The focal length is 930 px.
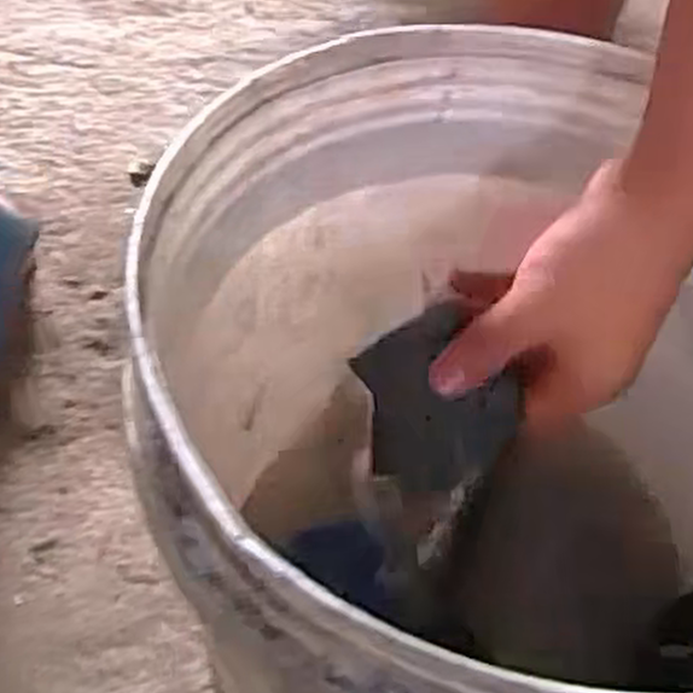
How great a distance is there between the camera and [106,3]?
0.908m

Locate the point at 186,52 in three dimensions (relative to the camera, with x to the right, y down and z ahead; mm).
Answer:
(-150, -280, 879)

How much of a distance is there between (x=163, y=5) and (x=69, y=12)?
8.9 centimetres

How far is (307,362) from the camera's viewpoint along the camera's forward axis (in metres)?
0.509

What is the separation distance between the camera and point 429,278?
50.8cm

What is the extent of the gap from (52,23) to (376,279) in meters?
0.546

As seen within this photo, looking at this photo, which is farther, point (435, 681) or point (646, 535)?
point (646, 535)

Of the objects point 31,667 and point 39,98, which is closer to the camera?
point 31,667

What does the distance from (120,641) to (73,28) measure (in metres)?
0.574

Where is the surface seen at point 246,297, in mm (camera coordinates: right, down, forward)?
(-45, -23, 433)

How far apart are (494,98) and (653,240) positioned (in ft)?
0.386

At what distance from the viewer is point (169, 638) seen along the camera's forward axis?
1.823 feet

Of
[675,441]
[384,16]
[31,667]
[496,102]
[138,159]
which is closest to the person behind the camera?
[496,102]

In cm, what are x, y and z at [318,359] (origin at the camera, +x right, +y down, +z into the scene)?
(-1.4, 0.6, 51.2)

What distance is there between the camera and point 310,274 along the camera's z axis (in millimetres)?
463

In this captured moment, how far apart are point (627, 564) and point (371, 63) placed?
302mm

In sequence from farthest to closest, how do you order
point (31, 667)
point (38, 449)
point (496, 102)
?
1. point (38, 449)
2. point (31, 667)
3. point (496, 102)

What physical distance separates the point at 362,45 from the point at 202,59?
525mm

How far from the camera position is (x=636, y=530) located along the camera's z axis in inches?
20.08

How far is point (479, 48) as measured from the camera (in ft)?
1.306

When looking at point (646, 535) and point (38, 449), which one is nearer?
point (646, 535)

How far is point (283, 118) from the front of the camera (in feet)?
1.241

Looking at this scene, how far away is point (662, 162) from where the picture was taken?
0.329 m
